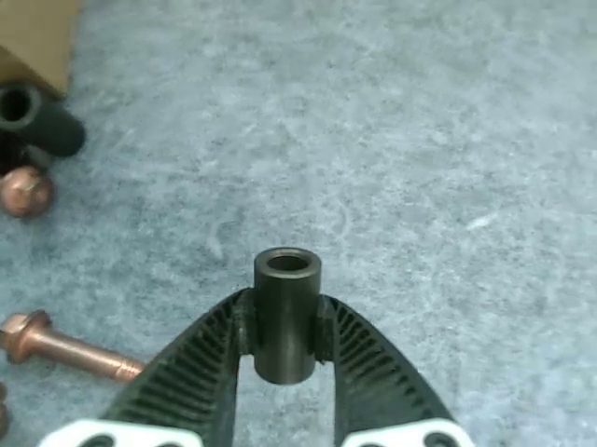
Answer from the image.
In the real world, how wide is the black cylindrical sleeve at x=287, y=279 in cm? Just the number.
1.6

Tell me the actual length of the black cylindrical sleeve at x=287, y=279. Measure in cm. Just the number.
3.8

